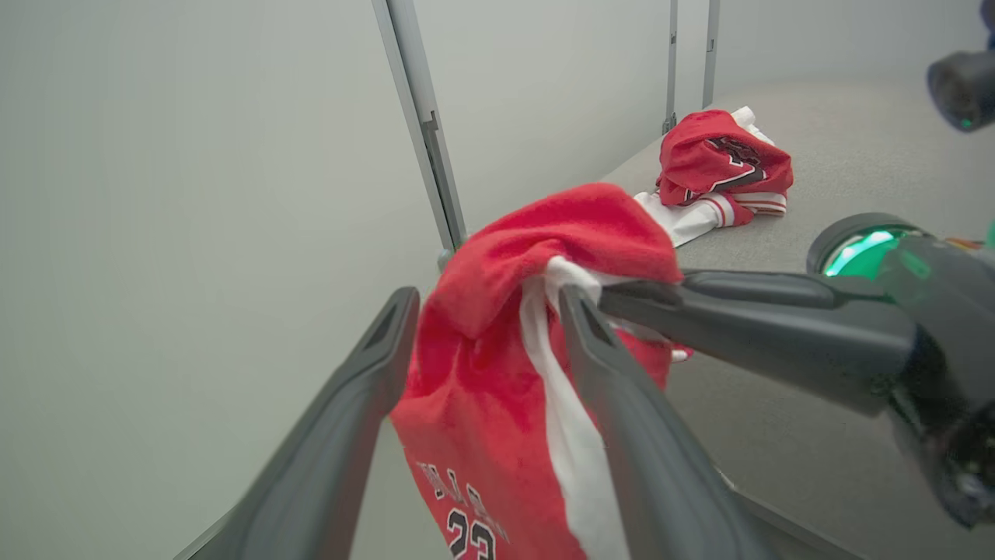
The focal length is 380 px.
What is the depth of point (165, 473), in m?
0.49
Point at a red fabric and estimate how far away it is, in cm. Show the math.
Position in the image: (717, 160)
Opposite edges: (661, 147), (786, 189)
Size in pixels = √((786 − 661)² + (189 − 147)²) = 132 px
Real size ≈ 13.8 cm
Distance from the camera = focal length × real size / size in pixels = 380 × 13.8 / 132 = 39.7 cm
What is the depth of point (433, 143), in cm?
70.9
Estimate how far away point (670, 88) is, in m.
1.45
